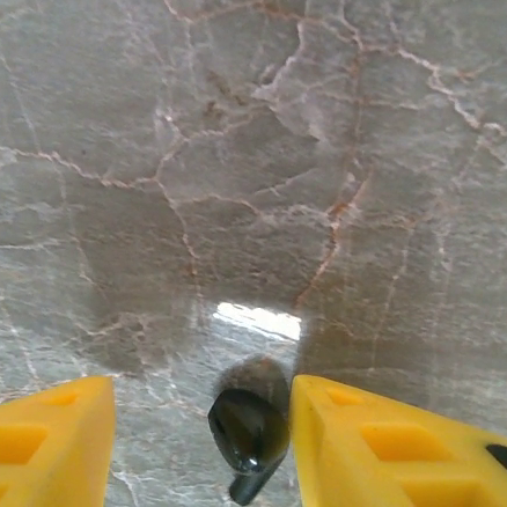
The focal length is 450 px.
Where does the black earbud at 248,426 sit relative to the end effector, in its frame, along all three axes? 0.9 cm right, 0.5 cm down and 0.3 cm back, relative to the hand.
